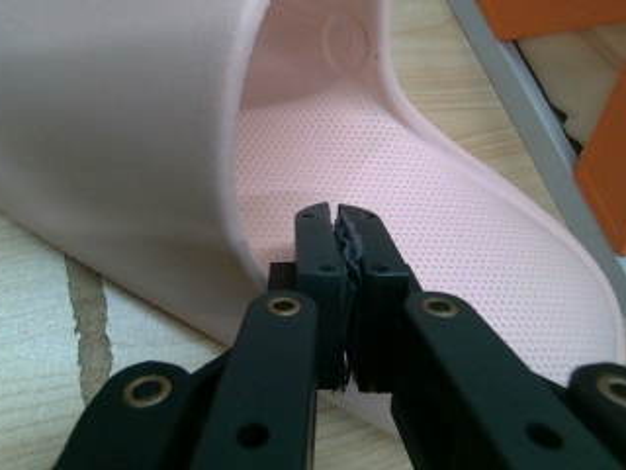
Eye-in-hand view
Is the spot at 87,132 more remote from the camera than the spot at 38,249?
a. No b. Yes
-> a
Say which is nearer to the lens: the spot at 441,93 or the spot at 104,279.
a. the spot at 441,93 b. the spot at 104,279
-> b
The spot at 38,384 closer than the spot at 470,63?
a. No b. Yes
-> b
depth from camera for the spot at 14,122
a. 4.5 cm b. 8.8 cm
-> b
dist the spot at 38,249 to the spot at 470,63?
a. 13.5 cm b. 6.3 cm c. 9.2 cm d. 19.7 cm
-> d
